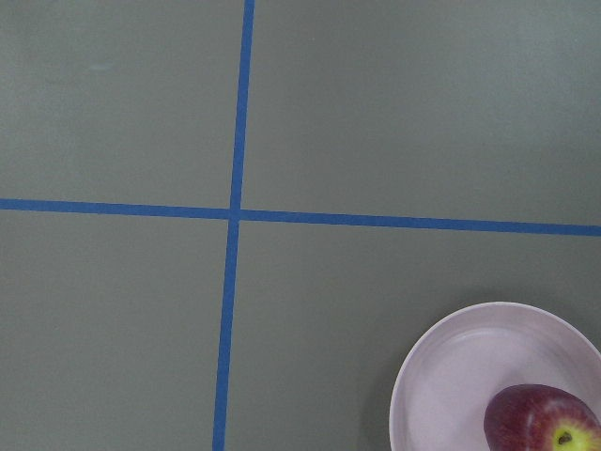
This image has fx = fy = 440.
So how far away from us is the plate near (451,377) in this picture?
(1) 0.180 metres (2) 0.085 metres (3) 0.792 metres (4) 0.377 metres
4
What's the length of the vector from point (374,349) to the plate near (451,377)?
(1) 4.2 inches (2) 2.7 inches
2
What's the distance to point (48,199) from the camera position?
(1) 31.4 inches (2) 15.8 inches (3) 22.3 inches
2
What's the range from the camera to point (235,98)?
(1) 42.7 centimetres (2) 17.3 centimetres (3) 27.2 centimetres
1
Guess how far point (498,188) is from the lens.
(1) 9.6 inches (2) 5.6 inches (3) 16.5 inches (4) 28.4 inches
3
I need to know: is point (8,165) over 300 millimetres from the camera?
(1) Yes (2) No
1
